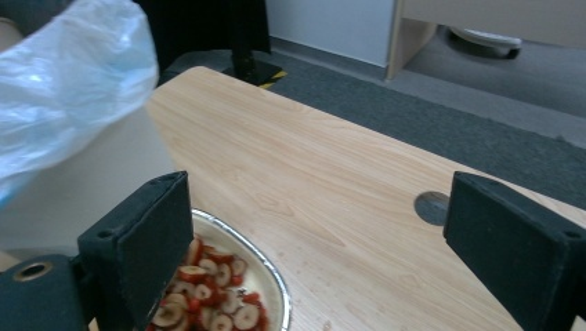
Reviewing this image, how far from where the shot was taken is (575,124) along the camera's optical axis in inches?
48.45

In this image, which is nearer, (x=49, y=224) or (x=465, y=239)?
(x=465, y=239)

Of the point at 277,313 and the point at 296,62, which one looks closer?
the point at 277,313

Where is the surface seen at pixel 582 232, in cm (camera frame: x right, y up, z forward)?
(5.9, -1.4, 6.1)

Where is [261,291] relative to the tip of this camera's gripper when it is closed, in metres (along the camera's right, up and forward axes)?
(-0.029, -0.079, 0.091)

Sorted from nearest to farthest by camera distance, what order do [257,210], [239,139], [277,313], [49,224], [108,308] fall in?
[108,308] → [277,313] → [49,224] → [257,210] → [239,139]

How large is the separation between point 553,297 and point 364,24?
160.7 cm

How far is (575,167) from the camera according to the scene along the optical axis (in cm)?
109.4

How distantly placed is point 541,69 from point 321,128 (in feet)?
5.395

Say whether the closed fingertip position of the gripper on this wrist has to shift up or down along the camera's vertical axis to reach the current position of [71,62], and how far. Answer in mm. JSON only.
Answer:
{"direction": "up", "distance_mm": 79}

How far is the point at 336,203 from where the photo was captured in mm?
374

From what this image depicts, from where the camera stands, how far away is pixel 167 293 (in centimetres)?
19.1

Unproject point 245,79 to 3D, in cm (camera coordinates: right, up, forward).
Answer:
(-26.8, 49.4, 172.1)

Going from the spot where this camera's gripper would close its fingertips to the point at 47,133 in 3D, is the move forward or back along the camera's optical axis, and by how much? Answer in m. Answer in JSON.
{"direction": "forward", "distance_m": 0.077}

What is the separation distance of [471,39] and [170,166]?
1.823 meters

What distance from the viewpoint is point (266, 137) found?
47.1cm

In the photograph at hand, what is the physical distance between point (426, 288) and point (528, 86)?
159.8cm

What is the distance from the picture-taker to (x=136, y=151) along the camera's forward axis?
32.2 centimetres

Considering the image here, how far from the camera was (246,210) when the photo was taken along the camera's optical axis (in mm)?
381

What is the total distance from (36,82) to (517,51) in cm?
205.9

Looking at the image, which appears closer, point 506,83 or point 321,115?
point 321,115

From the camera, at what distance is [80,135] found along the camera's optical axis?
0.206m

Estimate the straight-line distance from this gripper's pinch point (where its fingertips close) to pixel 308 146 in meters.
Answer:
0.337

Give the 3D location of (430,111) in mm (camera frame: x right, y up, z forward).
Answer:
(639, 251, 1382)

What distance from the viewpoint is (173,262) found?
8.2cm

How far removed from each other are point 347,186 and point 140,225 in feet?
1.117

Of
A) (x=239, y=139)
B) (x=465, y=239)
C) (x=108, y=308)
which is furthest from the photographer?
(x=239, y=139)
